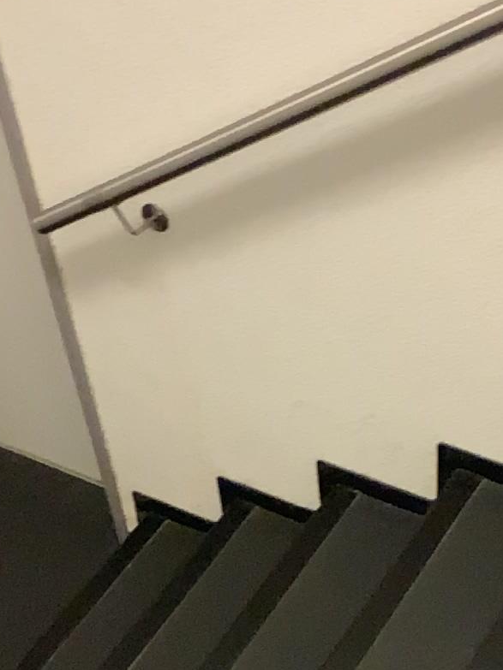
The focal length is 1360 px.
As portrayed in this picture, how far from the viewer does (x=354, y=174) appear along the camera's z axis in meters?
2.24

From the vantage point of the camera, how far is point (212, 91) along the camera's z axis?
2294 millimetres

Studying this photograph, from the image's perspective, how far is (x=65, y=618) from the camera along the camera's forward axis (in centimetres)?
308

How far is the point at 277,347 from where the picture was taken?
2.59m

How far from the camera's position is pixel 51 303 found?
2.89 m

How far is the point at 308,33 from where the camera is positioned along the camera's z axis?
2106mm

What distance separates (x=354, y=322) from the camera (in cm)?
243

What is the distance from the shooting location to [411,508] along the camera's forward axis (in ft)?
8.53

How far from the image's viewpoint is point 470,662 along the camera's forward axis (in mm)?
2067
